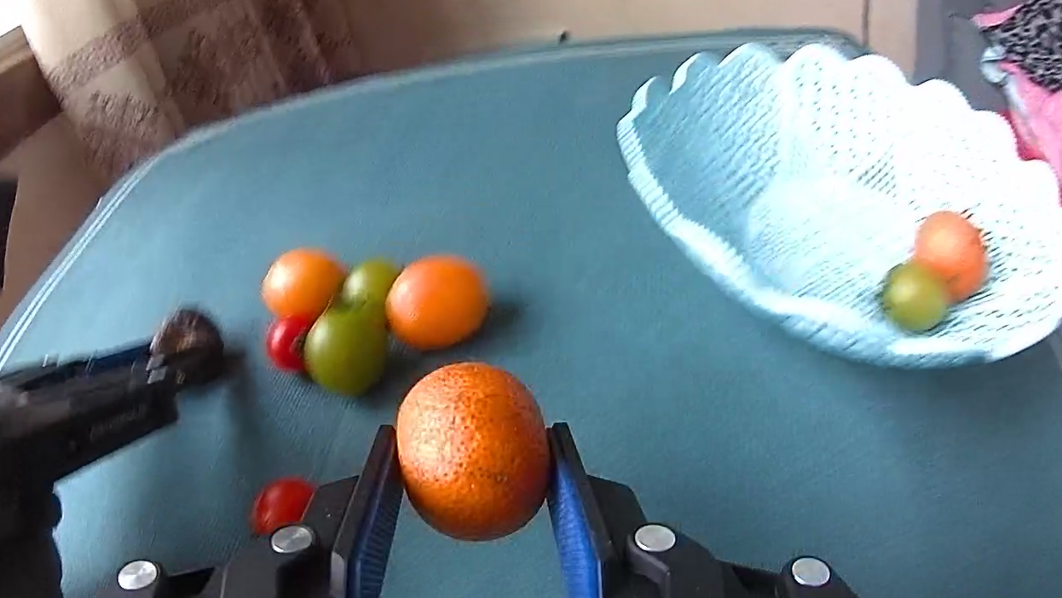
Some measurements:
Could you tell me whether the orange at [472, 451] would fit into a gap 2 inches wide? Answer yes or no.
Yes
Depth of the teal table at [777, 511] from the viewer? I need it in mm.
The depth of the teal table at [777, 511] is 138 millimeters.
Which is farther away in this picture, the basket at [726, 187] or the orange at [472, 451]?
Seen from the camera, of the basket at [726, 187] and the orange at [472, 451] the further one is the basket.
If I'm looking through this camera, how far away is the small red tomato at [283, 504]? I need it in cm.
From the lens, the small red tomato at [283, 504] is about 16.4 centimeters away.
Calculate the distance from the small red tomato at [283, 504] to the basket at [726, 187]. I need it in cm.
The actual distance between the small red tomato at [283, 504] and the basket at [726, 187] is close to 24.1 centimeters.
